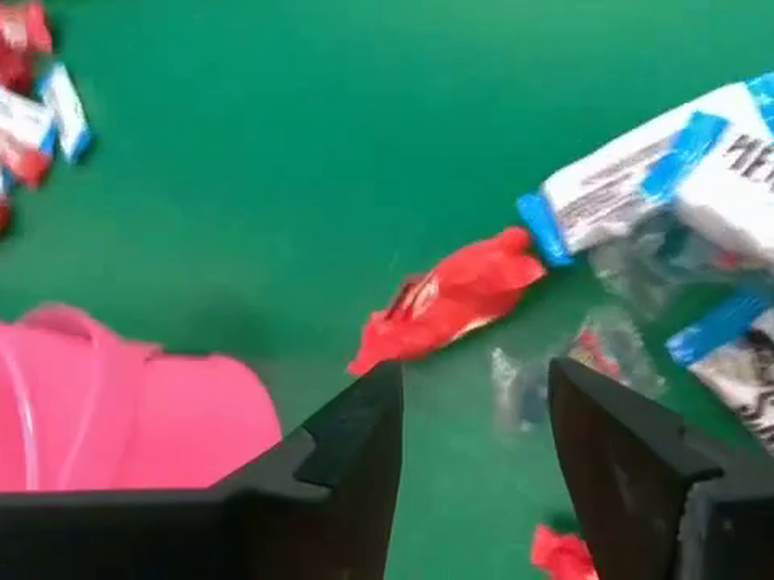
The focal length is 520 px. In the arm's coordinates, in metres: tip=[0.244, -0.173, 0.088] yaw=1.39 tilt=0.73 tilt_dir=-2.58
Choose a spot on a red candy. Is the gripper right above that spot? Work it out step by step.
Red candy: pixel (450, 298)
Spot straight below the gripper: (597, 378)
Gap right in the image ≈ -0.048 m
Gap up in the image ≈ 0.030 m
Image right, in the arm's axes = (cos(yaw), sin(yaw)) = (cos(1.39), sin(1.39)) = (0.180, 0.984)
Image up, in the arm's axes = (-sin(yaw), cos(yaw)) = (-0.984, 0.180)
Move = gap right × image right + gap up × image up = -0.048 × (0.180, 0.984) + 0.030 × (-0.984, 0.180) = (-0.038, -0.042) m
Target = tip + move = (0.244, -0.173) + (-0.038, -0.042) = (0.206, -0.215) m
Distance to move = √((-0.038)² + (-0.042)²) = 0.057 m
Lined up (within 0.02 m)? 0.057 ≥ 0.02, so no
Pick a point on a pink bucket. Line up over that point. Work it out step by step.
Pink bucket: pixel (79, 411)
Spot straight below the gripper: (597, 378)
Gap right in the image ≈ -0.148 m
Gap up in the image ≈ -0.012 m
Image right, in the arm's axes = (cos(yaw), sin(yaw)) = (cos(1.39), sin(1.39)) = (0.180, 0.984)
Image up, in the arm's axes = (-sin(yaw), cos(yaw)) = (-0.984, 0.180)
Move = gap right × image right + gap up × image up = -0.148 × (0.180, 0.984) + (-0.012) × (-0.984, 0.180) = (-0.015, -0.148) m
Target = tip + move = (0.244, -0.173) + (-0.015, -0.148) = (0.229, -0.321) m
Distance to move = √((-0.015)² + (-0.148)²) = 0.149 m
Lined up to begin with (within 0.02 m)? 0.149 ≥ 0.02, so no
